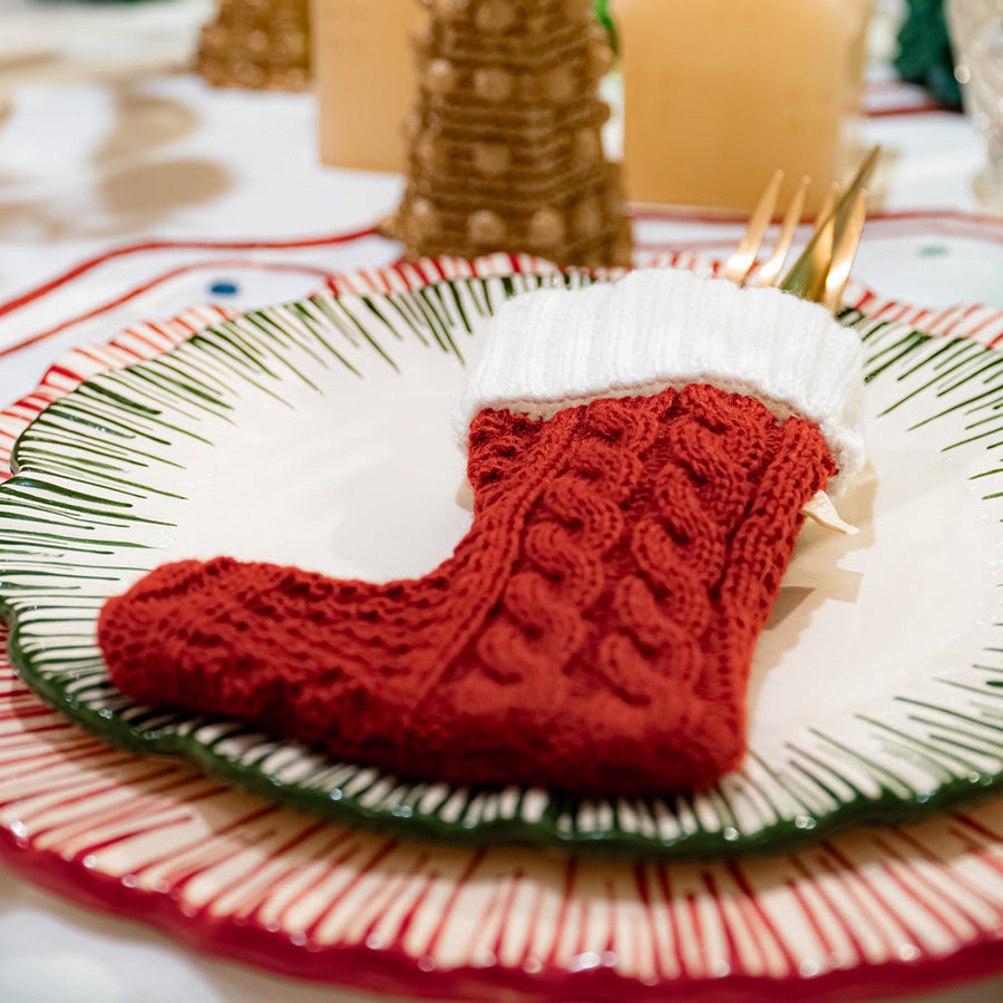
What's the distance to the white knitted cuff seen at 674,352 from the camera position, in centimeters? 44.5 cm
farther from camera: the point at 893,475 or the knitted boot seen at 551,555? The point at 893,475
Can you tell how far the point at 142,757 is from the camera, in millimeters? 378 mm
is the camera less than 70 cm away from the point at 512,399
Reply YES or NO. YES
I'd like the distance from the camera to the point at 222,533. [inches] 17.4 in
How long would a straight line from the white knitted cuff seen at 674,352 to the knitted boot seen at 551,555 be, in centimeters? 8.1 cm
